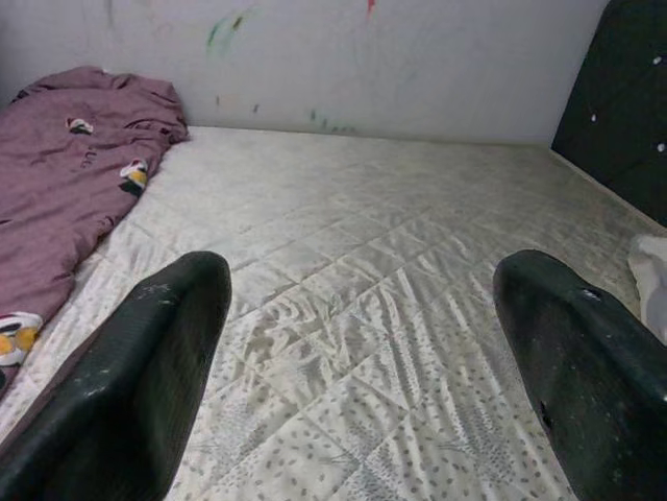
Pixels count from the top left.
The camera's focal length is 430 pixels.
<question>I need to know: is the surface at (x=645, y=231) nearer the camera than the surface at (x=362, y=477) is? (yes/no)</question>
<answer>no</answer>
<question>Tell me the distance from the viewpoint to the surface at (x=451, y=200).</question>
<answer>The range from the camera to the surface at (x=451, y=200) is 105.3 centimeters.</answer>
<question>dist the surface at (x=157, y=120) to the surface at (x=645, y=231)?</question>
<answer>The real-world distance between the surface at (x=157, y=120) and the surface at (x=645, y=231) is approximately 127.6 centimeters.</answer>
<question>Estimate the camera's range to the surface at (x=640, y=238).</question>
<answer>The depth of the surface at (x=640, y=238) is 81.6 centimeters.</answer>
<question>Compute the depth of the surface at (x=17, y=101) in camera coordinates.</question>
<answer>The surface at (x=17, y=101) has a depth from the camera of 110.6 centimeters.</answer>
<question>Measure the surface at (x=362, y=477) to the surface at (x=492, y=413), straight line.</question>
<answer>The straight-line distance between the surface at (x=362, y=477) and the surface at (x=492, y=413) is 19.6 centimeters.</answer>
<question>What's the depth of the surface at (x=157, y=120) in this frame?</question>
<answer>The z-distance from the camera to the surface at (x=157, y=120) is 113.6 centimeters.</answer>
